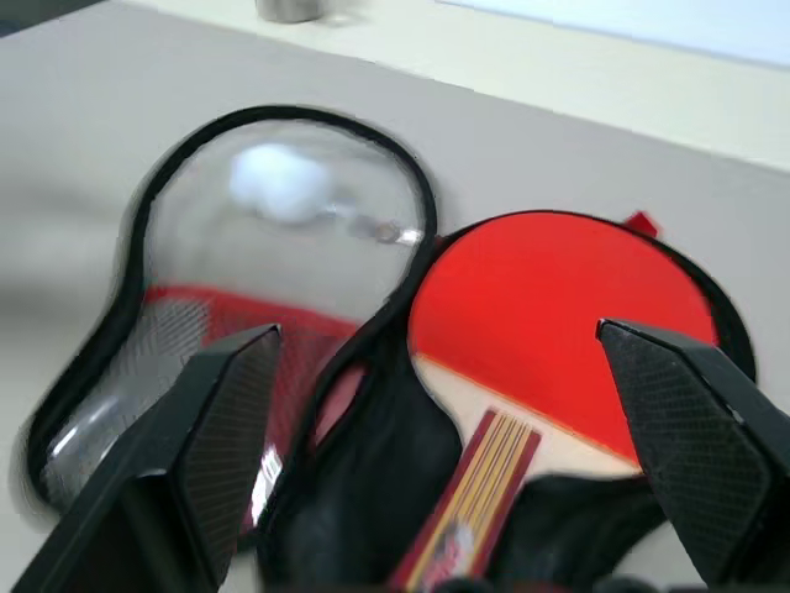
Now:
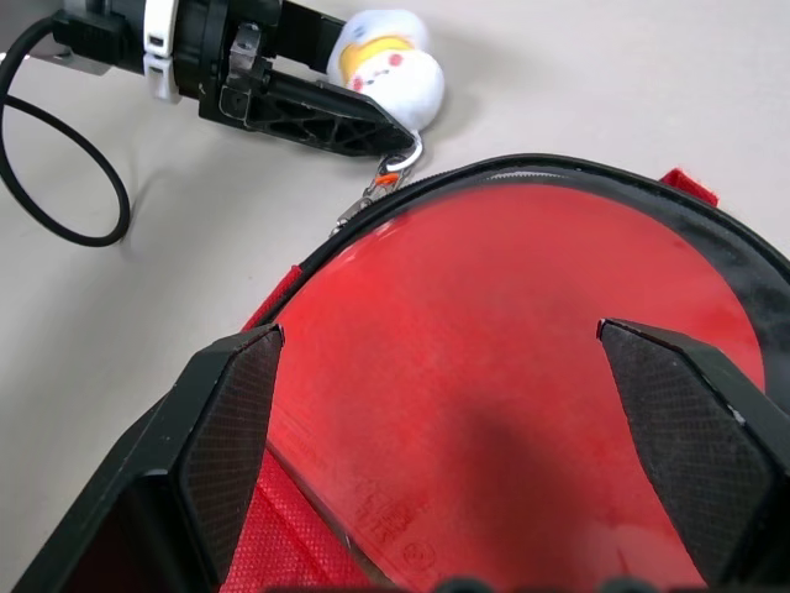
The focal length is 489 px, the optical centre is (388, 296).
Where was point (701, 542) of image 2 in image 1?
on the gripper
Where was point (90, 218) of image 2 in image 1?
out of view
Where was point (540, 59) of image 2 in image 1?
[228, 213]
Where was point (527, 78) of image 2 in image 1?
[217, 228]
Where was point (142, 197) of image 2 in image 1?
out of view
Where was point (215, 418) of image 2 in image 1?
on the gripper
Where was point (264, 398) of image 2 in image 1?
on the gripper
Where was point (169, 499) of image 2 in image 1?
on the gripper
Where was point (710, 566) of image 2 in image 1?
on the gripper
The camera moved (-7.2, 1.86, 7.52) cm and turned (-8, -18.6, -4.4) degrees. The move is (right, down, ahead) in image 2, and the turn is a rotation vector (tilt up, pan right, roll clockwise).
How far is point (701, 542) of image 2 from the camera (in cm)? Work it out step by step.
Match in image 1: it moves with the camera, so can't triangulate
Depth ≈ 7.1 cm
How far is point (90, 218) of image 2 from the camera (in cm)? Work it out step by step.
Match in image 1: out of view, so can't triangulate
Depth ≈ 26.6 cm
